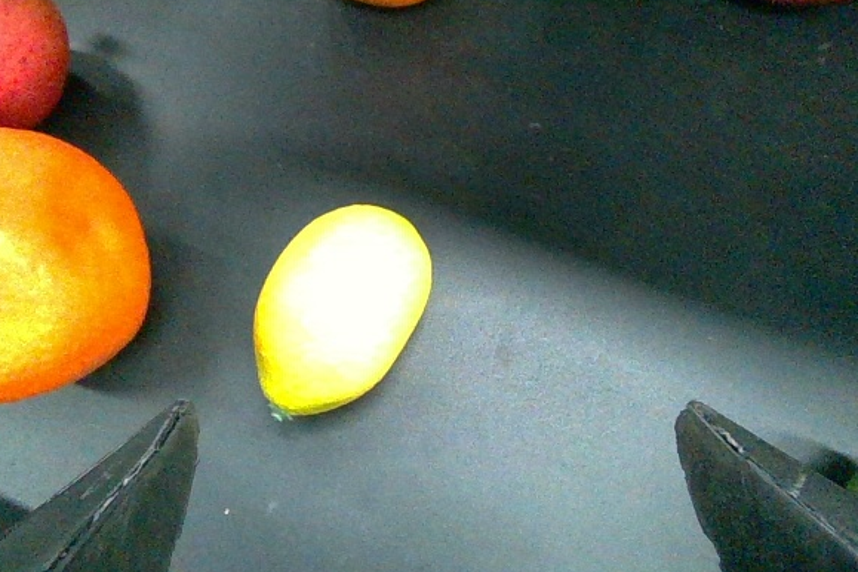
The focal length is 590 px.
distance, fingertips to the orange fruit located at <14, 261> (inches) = 6
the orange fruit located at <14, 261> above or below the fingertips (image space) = above
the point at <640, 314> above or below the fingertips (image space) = above
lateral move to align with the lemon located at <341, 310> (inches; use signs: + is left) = 1
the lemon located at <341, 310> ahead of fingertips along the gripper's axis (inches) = 4
